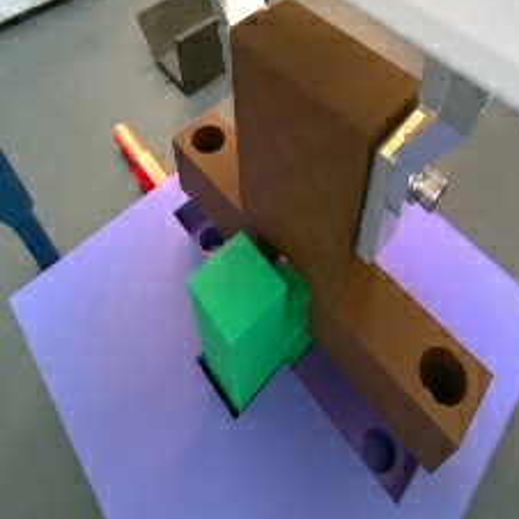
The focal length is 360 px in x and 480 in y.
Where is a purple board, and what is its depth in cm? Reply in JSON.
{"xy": [111, 331], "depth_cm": 19.8}
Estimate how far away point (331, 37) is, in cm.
12.9
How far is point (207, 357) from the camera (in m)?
0.182
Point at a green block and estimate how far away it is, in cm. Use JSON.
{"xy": [237, 297], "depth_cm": 14.9}
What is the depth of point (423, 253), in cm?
22.9
